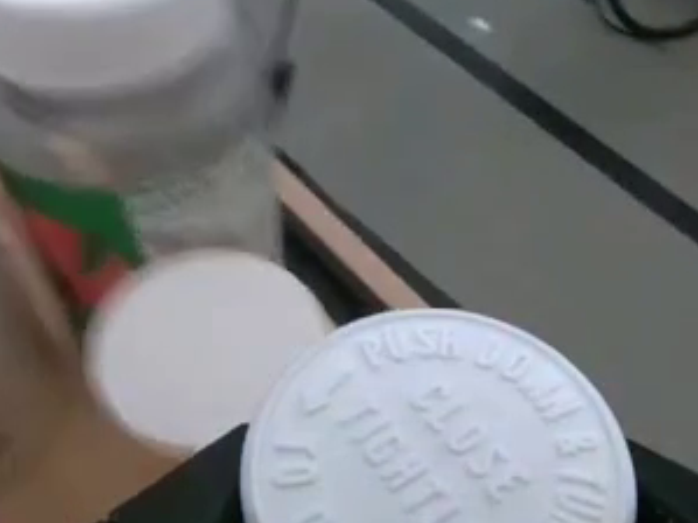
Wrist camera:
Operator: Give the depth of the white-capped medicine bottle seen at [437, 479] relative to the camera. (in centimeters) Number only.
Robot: 7.6
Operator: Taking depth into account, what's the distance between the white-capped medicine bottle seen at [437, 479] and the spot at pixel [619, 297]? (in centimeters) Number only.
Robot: 128.2
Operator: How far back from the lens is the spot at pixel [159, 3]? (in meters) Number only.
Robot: 0.135
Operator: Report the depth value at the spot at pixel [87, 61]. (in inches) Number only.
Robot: 5.3
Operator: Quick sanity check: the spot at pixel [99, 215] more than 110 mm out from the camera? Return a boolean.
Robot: true
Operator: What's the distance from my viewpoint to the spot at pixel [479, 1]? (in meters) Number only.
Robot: 1.796
